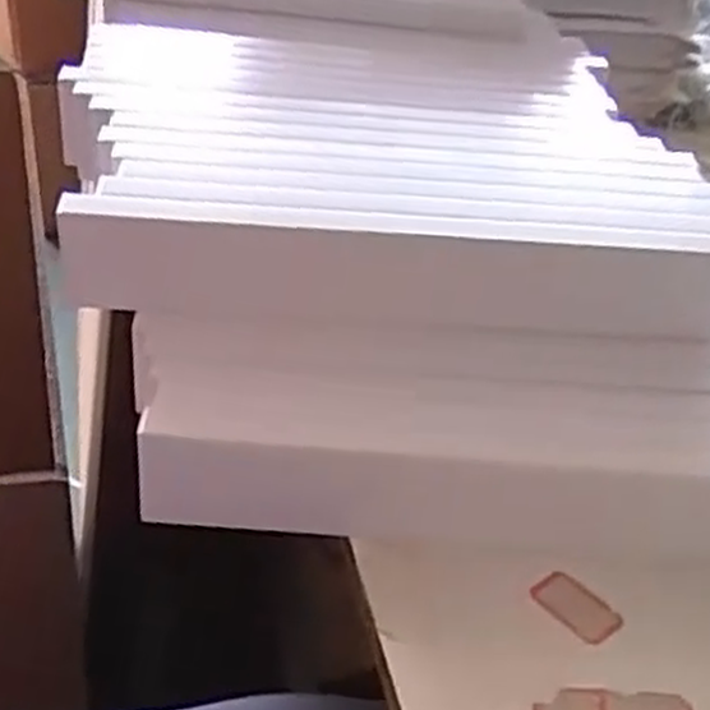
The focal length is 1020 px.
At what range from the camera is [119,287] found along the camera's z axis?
18.75 inches

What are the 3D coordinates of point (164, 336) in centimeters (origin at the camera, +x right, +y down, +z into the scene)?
(-8.9, -0.8, 47.7)

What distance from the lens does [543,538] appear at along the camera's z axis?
0.443 m

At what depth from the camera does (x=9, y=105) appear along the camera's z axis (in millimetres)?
1034

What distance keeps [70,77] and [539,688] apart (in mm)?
399

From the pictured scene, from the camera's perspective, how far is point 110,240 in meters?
0.458

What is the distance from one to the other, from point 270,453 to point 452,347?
0.115m

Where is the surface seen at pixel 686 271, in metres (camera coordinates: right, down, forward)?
(0.155, -0.039, 0.478)

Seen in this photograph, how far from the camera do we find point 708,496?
1.408 ft

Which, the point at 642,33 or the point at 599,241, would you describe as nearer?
the point at 599,241

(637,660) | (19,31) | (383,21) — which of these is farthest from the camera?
(19,31)

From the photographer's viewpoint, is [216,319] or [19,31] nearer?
[216,319]

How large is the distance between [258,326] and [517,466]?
14.1cm

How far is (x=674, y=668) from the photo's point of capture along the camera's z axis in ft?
1.302

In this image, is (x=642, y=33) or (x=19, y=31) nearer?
(x=642, y=33)

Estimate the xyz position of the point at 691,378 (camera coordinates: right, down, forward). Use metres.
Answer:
(0.155, 0.011, 0.469)

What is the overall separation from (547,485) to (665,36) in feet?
1.546

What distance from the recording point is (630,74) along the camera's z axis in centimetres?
77.4

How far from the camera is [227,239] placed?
463 mm

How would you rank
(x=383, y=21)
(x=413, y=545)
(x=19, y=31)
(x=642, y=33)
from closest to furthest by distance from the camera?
1. (x=413, y=545)
2. (x=383, y=21)
3. (x=642, y=33)
4. (x=19, y=31)

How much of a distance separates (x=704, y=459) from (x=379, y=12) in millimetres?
381

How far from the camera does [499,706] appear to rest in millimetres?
381

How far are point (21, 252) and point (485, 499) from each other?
0.806 m
